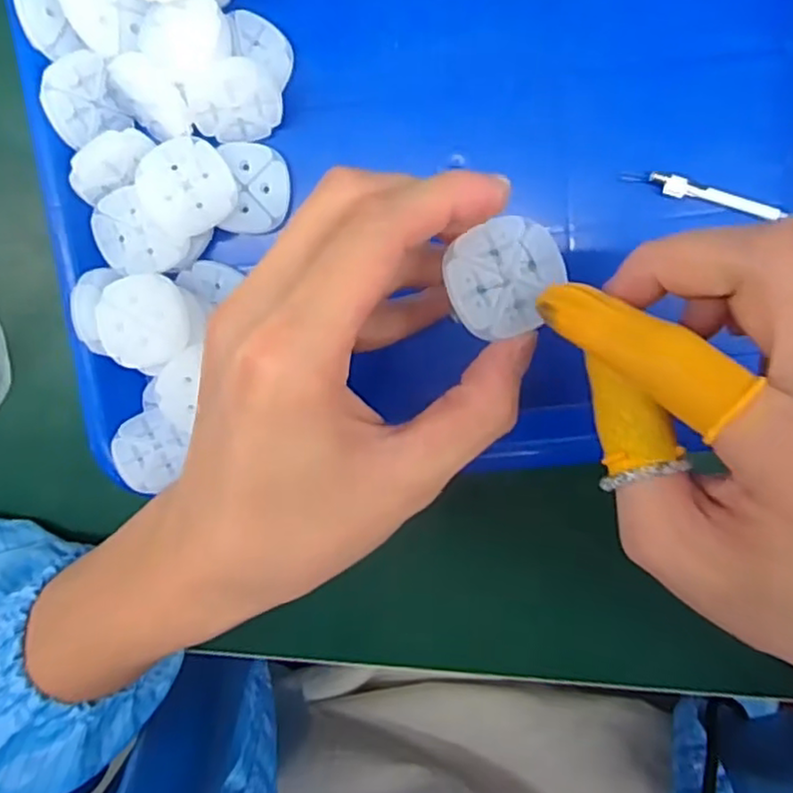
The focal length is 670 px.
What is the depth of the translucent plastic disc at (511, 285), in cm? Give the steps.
Endpoints: (447, 295), (562, 257)
True size ≈ 3.7 cm
Size in pixels = √((562 − 447)² + (295 − 257)²) = 121 px
Depth = focal length × true size ÷ size in pixels = 670 × 3.7 ÷ 121 = 20.5 cm
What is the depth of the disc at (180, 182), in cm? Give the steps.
Endpoints: (159, 144), (211, 230)
True size ≈ 4.0 cm
Size in pixels = √((211 − 159)² + (230 − 144)²) = 100 px
Depth = focal length × true size ÷ size in pixels = 670 × 4.0 ÷ 100 = 26.8 cm
